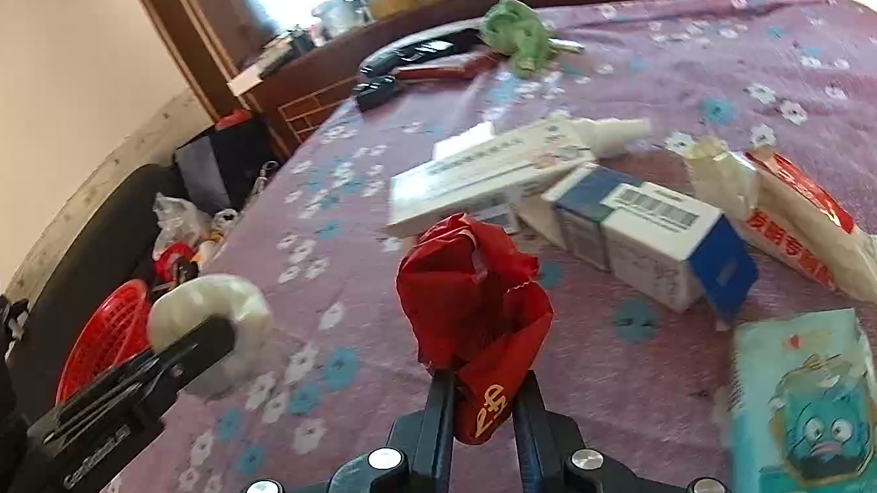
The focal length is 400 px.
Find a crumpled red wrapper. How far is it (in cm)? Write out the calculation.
Pixel: (473, 297)
Opposite edges: (417, 345), (550, 303)
Span in pixels = sqrt((550 - 417)^2 + (345 - 303)^2) = 139 px
True span: about 4.2 cm
Distance = focal length * true span / span in pixels = 400 * 4.2 / 139 = 12.1 cm
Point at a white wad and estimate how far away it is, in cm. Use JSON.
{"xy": [211, 291], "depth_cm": 16.5}
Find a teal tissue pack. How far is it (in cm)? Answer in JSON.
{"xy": [810, 407], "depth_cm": 9.0}
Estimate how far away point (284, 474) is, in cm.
16.7
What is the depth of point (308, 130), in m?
1.129
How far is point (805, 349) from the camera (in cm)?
10.3
